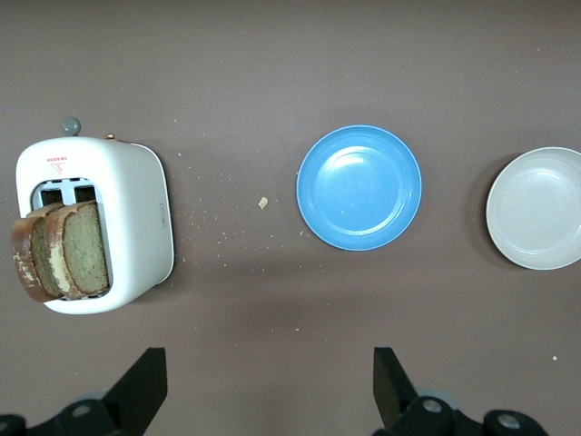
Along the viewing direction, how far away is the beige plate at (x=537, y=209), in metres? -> Roughly 0.571 metres
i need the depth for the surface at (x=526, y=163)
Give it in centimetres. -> Roughly 56.3 centimetres
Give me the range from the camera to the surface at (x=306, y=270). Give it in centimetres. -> Roughly 59.8 centimetres
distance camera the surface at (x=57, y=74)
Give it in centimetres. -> Roughly 56.2 centimetres
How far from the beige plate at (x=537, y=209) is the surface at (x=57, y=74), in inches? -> Roughly 31.9 inches
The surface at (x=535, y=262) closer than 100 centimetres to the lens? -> Yes
